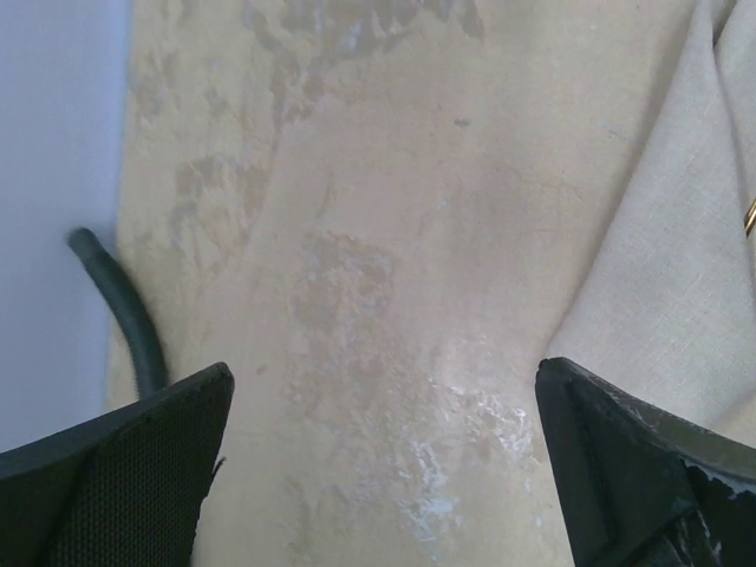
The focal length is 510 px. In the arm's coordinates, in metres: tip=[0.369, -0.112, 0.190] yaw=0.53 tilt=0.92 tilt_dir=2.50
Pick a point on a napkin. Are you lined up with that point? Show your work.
Napkin: pixel (697, 292)
Where the gripper would land if it went straight down: (538, 328)
Error right in the picture ≈ 0.084 m
Error up in the picture ≈ 0.023 m
Picture right, in the arm's axes = (cos(yaw), sin(yaw)) = (cos(0.53), sin(0.53)) = (0.863, 0.506)
Picture up, in the arm's axes = (-sin(yaw), cos(yaw)) = (-0.506, 0.863)
Move = error right × picture right + error up × picture up = 0.084 × (0.863, 0.506) + 0.023 × (-0.506, 0.863) = (0.061, 0.062) m
Target = tip + move = (0.369, -0.112) + (0.061, 0.062) = (0.430, -0.050) m
Length of the move = √(0.061² + 0.062²) = 0.087 m
Lined up (within 0.02 m)? 0.087 ≥ 0.02, so no
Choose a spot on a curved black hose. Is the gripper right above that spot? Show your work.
Curved black hose: pixel (110, 278)
Where the gripper would land if it went straight down: (538, 328)
Error right in the picture ≈ -0.365 m
Error up in the picture ≈ 0.031 m
Picture right, in the arm's axes = (cos(yaw), sin(yaw)) = (cos(0.53), sin(0.53)) = (0.863, 0.506)
Picture up, in the arm's axes = (-sin(yaw), cos(yaw)) = (-0.506, 0.863)
Move = error right × picture right + error up × picture up = -0.365 × (0.863, 0.506) + 0.031 × (-0.506, 0.863) = (-0.331, -0.158) m
Target = tip + move = (0.369, -0.112) + (-0.331, -0.158) = (0.038, -0.270) m
Length of the move = √((-0.331)² + (-0.158)²) = 0.367 m
Lined up (within 0.02 m)? 0.367 ≥ 0.02, so no
